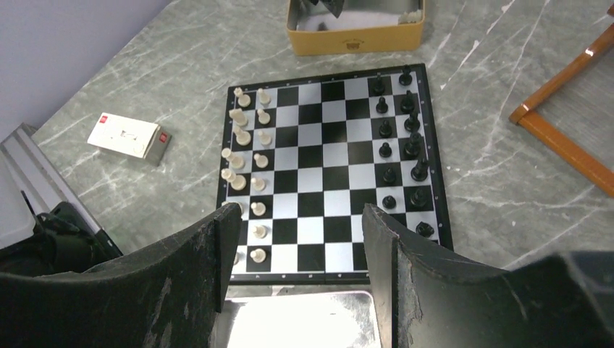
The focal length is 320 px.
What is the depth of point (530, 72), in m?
0.407
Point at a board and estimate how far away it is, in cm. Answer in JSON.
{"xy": [321, 174], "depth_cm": 39.6}
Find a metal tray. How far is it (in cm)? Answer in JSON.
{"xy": [323, 320], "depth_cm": 35.2}
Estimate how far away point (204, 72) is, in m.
0.511
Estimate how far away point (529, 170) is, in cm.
36.7
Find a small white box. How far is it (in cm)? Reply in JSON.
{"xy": [131, 137], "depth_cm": 45.1}
